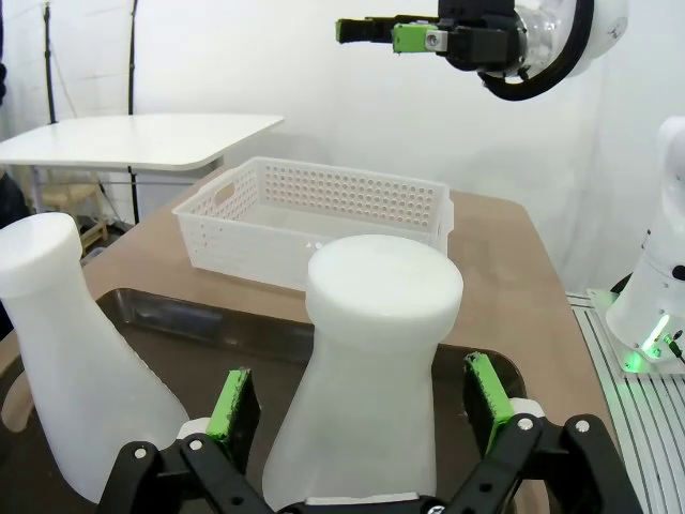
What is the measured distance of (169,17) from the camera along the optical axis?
1.250m

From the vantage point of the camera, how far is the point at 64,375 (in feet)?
0.455

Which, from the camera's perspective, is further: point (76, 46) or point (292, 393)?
point (76, 46)

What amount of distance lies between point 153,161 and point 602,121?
4.867 feet

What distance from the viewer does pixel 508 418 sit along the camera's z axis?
0.099 m

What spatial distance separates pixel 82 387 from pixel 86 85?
210.4cm

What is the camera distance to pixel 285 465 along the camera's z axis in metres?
0.140

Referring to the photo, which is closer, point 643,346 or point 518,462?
point 518,462

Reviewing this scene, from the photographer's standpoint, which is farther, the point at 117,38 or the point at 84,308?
the point at 117,38

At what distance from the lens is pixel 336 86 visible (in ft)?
4.203

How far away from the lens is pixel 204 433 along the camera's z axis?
0.101 m

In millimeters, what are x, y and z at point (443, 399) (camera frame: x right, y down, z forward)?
(81, 110, 291)

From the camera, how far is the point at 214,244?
0.394 metres

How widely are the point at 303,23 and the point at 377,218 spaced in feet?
3.326

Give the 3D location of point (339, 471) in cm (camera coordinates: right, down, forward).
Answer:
(-0.1, 7.5, 12.5)

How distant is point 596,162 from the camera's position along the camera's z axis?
1.250m

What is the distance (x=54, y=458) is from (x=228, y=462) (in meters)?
0.232

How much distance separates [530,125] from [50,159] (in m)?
1.565

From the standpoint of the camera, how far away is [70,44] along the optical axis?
1461mm

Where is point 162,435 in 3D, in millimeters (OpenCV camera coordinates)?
(-101, 97, 188)

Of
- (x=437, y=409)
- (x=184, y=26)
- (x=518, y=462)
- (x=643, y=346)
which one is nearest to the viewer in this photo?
(x=518, y=462)

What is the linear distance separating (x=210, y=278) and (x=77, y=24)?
6.593 ft

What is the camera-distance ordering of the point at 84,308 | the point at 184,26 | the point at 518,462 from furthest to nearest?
the point at 184,26
the point at 84,308
the point at 518,462
